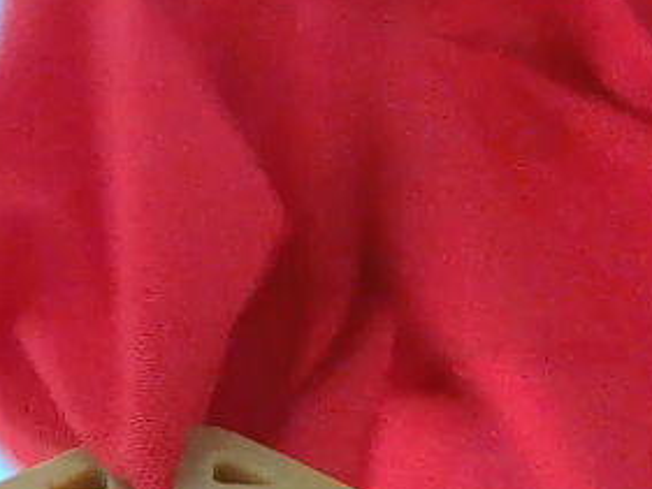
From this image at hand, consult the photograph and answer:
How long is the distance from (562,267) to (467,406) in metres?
0.03

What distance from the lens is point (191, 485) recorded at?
8.0 centimetres

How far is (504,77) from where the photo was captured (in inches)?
7.35

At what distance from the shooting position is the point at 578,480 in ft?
0.58

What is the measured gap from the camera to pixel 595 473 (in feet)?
0.58

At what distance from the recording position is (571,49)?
0.19 metres

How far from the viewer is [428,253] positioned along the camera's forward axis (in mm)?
182

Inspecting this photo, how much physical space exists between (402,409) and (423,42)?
2.85 inches

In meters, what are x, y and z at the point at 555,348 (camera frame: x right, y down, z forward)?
(0.041, 0.018, 0.179)

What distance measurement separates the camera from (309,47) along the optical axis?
18.5 centimetres

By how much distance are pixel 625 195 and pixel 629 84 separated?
0.02 meters

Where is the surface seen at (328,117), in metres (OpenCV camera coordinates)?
(0.000, -0.025, 0.183)

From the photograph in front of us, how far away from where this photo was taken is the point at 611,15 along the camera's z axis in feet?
0.59

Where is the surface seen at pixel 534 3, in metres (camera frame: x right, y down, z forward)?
(0.041, -0.048, 0.186)

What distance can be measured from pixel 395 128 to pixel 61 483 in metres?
0.12

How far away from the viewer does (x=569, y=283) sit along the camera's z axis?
0.18 metres

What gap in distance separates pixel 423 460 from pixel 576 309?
40mm
